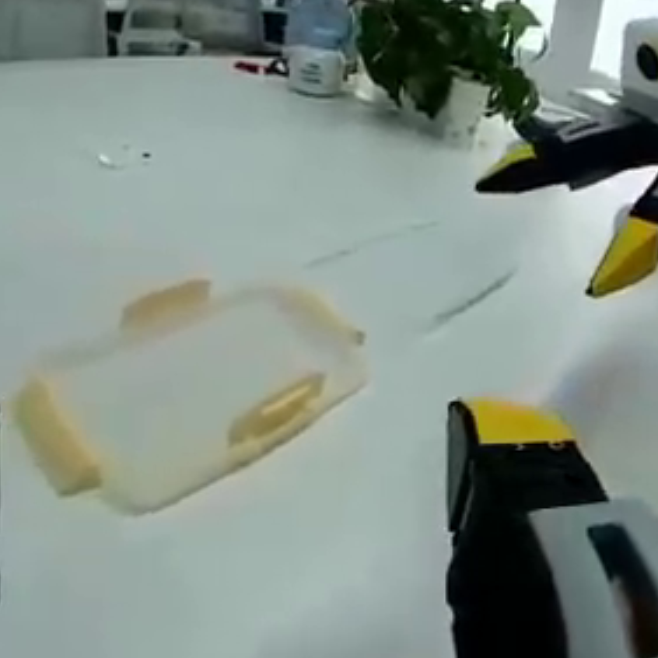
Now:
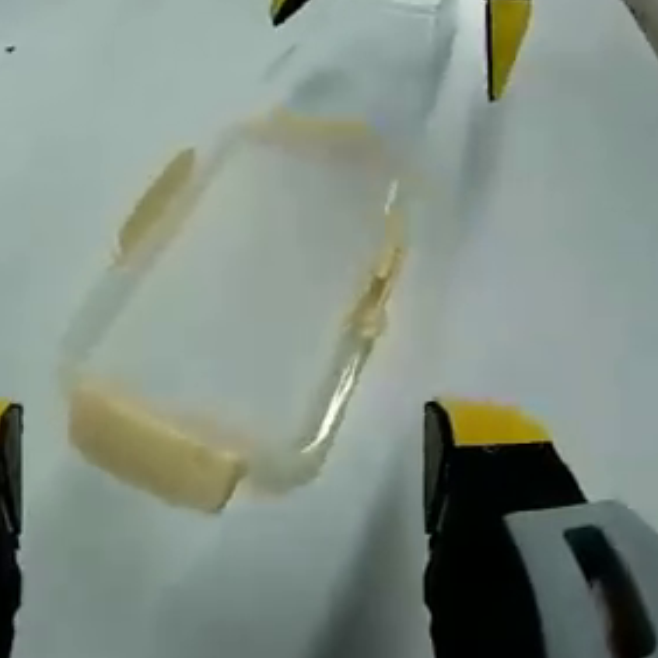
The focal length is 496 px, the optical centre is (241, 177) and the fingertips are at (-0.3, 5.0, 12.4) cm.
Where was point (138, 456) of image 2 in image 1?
[44, 434]
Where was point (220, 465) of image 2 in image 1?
[85, 462]
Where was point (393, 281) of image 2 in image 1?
[286, 432]
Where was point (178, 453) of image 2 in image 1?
[68, 444]
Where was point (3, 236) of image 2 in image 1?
[58, 278]
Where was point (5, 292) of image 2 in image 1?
[34, 311]
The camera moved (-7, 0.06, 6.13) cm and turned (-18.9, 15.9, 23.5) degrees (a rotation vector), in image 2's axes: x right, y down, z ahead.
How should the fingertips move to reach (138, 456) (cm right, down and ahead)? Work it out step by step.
In image 1: (44, 434)
Lens distortion: noticeable, but triangulation still works here
Corrected for the turn = (44, 434) rotated by (18.9, -15.9, -23.5) degrees = (-2, 354)
Shift in x = -2 - 138 = -140 px
Pixels from centre = -2 - 241 = -243 px
Depth = (focal length * move right - pixels from centre * move ahead) / shift = (496 * (-7) - (-243) * 6.13) / (-140) = (-3472 - (-1489.59)) / (-140) = -1982.41 / (-140) = 14.2 cm
Right of the camera ~ -3.3 cm
Down from the camera ~ 9.2 cm
From the fingertips = (right, down, depth) - fingertips = (-3.3, 9.2, 14.2) - (-0.3, 5.0, 12.4) = (-3.0, 4.2, 1.8) cm
Between the fingers? no
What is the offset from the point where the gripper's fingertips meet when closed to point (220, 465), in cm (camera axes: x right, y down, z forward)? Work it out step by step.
In image 1: (85, 462)
Lens distortion: noticeable, but triangulation still works here
Corrected for the turn = (85, 462) rotated by (18.9, -15.9, -23.5) degrees = (50, 354)
Shift in x = 50 - 220 = -170 px
Pixels from centre = 50 - 241 = -191 px
Depth = (focal length * move right - pixels from centre * move ahead) / shift = (496 * (-7) - (-191) * 6.13) / (-170) = (-3472 - (-1170.83)) / (-170) = -2301.17 / (-170) = 13.5 cm
Right of the camera ~ -0.6 cm
Down from the camera ~ 8.9 cm
From the fingertips = (right, down, depth) - fingertips = (-0.6, 8.9, 13.5) - (-0.3, 5.0, 12.4) = (-0.3, 3.9, 1.1) cm
Between the fingers? no
